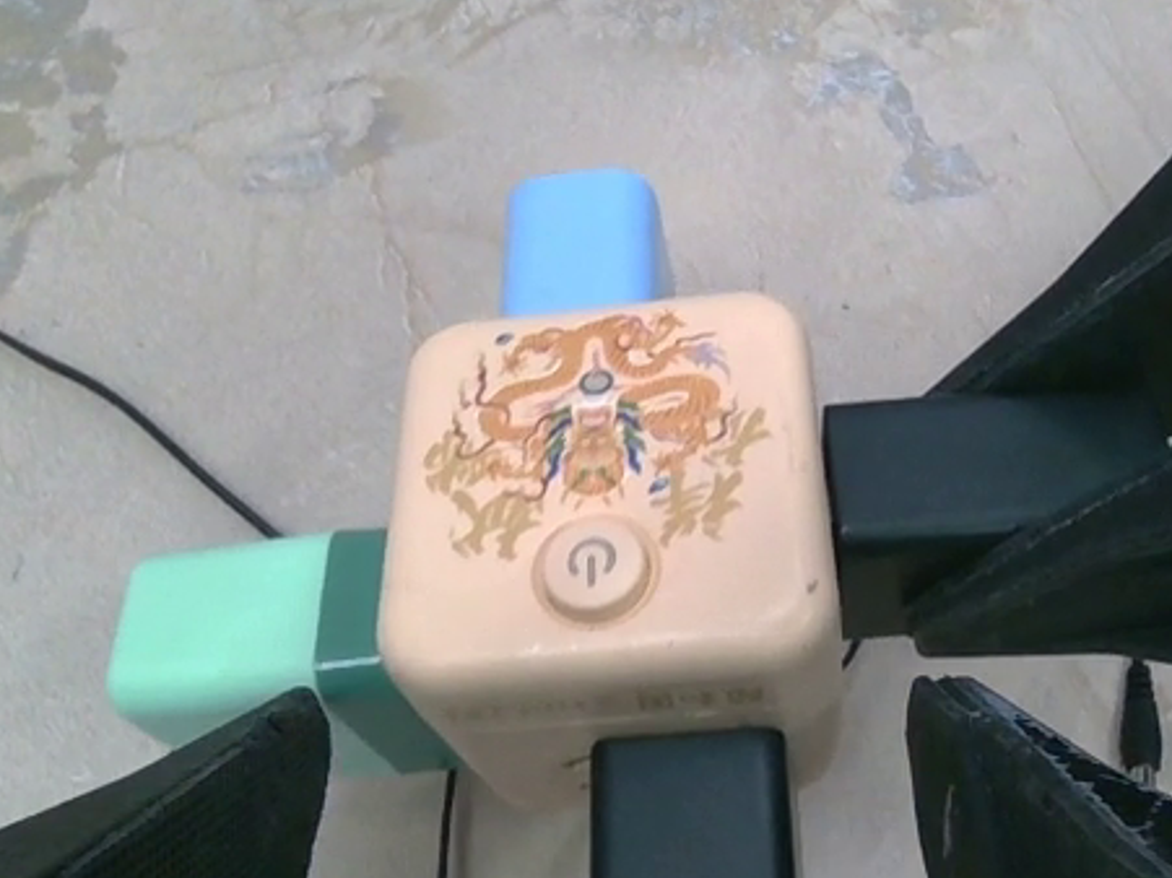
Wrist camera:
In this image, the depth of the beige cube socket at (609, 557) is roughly 13.2 cm.
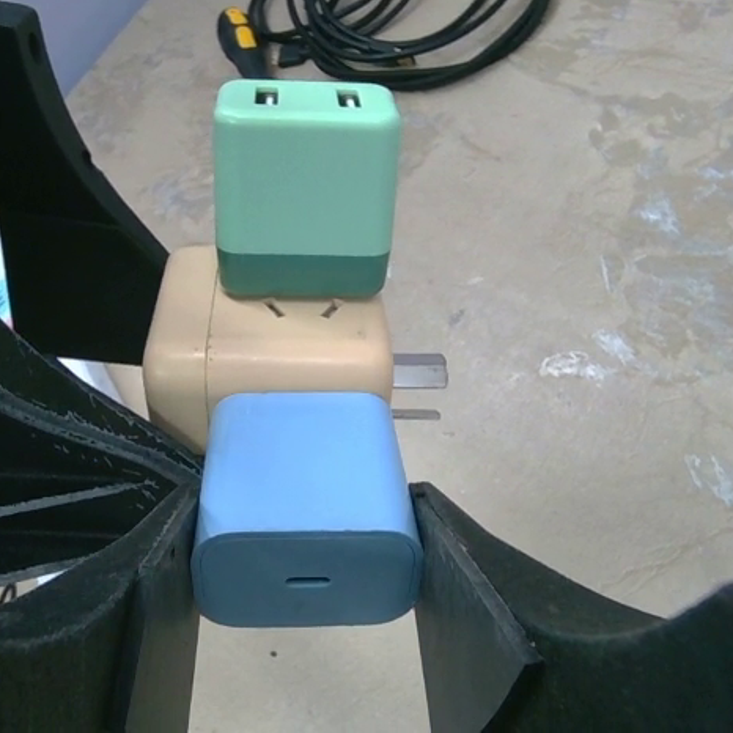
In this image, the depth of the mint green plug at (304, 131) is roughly 14.1 cm.
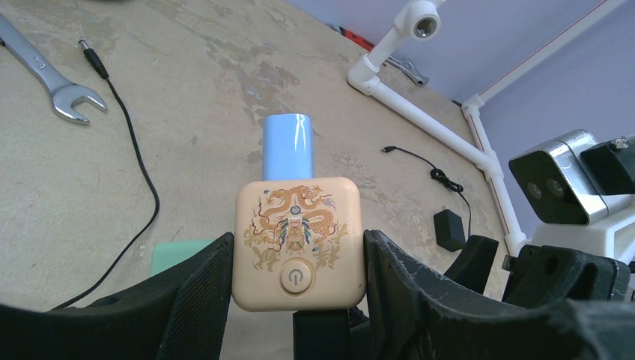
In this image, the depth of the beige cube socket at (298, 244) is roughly 13.4 cm.
